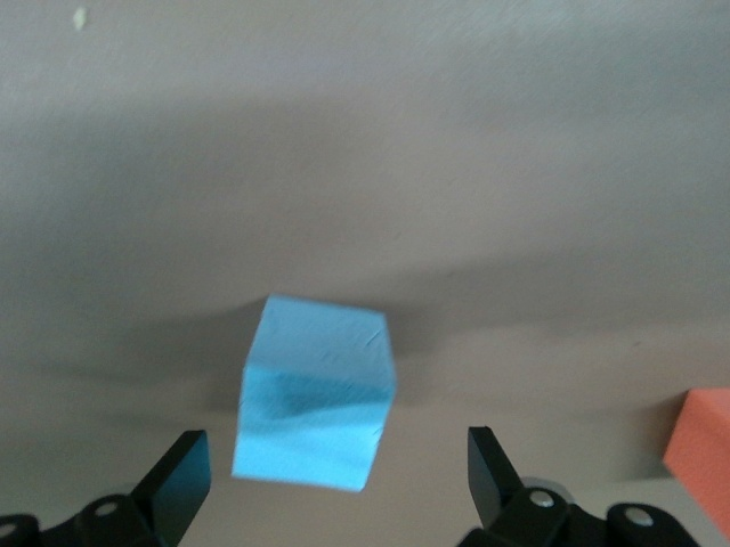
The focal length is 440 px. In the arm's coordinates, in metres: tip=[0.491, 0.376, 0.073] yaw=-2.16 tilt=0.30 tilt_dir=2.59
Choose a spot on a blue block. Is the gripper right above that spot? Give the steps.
Blue block: pixel (317, 393)
Going straight down, the gripper lands at: (339, 427)
Offset right in the picture ≈ -0.008 m
Offset up in the picture ≈ 0.015 m
Picture right, in the arm's axes = (cos(yaw), sin(yaw)) = (cos(-2.16), sin(-2.16)) = (-0.556, -0.831)
Picture up, in the arm's axes = (-sin(yaw), cos(yaw)) = (0.831, -0.556)
Move = offset right · picture right + offset up · picture up = -0.008 · (-0.556, -0.831) + 0.015 · (0.831, -0.556) = (0.017, -0.002) m
New position = tip + move = (0.491, 0.376) + (0.017, -0.002) = (0.508, 0.374) m
Distance to move = √(0.017² + (-0.002)²) = 0.017 m
Lined up (within 0.02 m)? 0.017 < 0.02, so yes
